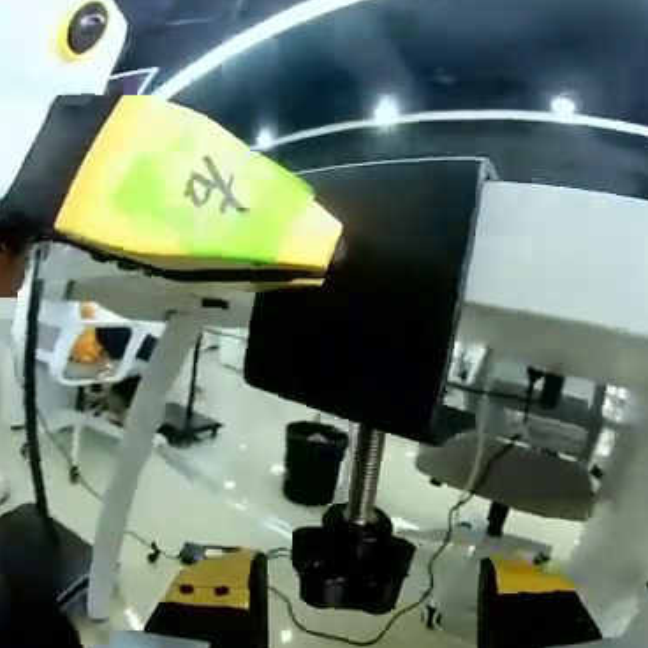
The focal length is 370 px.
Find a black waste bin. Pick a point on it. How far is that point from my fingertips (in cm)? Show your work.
Where the fingertips would meet: pixel (410, 529), depth ≈ 12.8 cm
Black waste bin: pixel (314, 463), depth ≈ 137.5 cm
Forward = object depth - fingertip depth = 137.5 - 12.8 = 124.7 cm
Right of the fingertips ≈ -25.8 cm
Down from the fingertips ≈ 27.3 cm
Total distance = √(forward² + right² + down²) = √(124.7² + (-25.8)² + 27.3²) = 130.2 cm
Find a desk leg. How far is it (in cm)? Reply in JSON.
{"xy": [134, 465], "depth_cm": 54.9}
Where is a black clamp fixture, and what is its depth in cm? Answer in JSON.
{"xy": [372, 296], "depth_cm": 6.8}
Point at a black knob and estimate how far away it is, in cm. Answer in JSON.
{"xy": [356, 566], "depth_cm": 9.7}
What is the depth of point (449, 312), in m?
0.062
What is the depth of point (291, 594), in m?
0.845
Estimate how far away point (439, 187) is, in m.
0.061
